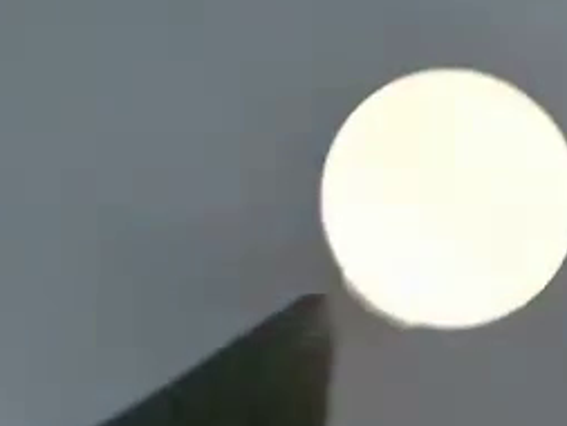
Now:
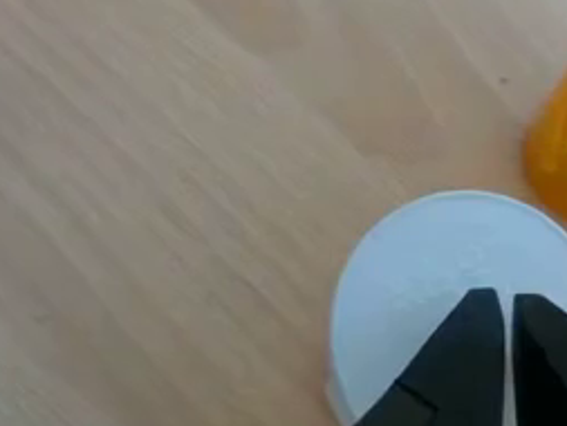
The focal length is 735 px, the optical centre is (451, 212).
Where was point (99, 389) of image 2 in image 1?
out of view
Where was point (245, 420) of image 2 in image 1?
out of view
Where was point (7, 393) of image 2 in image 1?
out of view
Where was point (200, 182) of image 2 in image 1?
out of view
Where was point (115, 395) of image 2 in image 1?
out of view
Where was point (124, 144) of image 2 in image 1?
out of view
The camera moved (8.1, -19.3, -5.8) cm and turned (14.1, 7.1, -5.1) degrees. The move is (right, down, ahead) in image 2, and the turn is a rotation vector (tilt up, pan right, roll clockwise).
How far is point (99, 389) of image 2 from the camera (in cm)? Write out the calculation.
Same point in image 1: out of view, so can't triangulate
Depth: about 15.7 cm
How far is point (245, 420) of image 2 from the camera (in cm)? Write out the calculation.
Same point in image 1: out of view, so can't triangulate
Depth: about 16.1 cm
